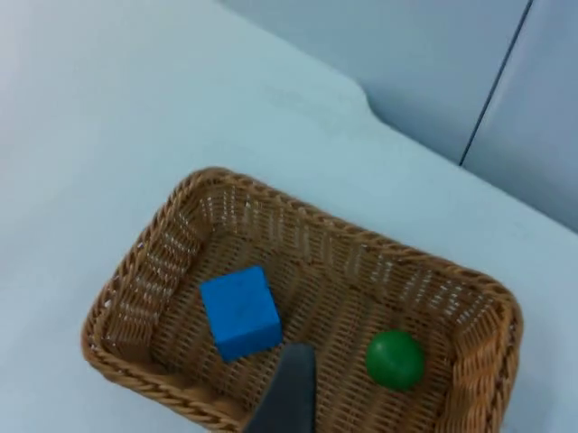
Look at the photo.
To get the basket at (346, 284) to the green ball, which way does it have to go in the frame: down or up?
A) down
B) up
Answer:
A
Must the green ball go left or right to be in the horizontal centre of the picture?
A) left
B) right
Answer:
A
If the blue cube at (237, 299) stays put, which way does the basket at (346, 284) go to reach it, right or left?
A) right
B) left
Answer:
B
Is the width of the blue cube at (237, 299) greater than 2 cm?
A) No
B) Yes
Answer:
B
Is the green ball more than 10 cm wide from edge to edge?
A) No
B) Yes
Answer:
A
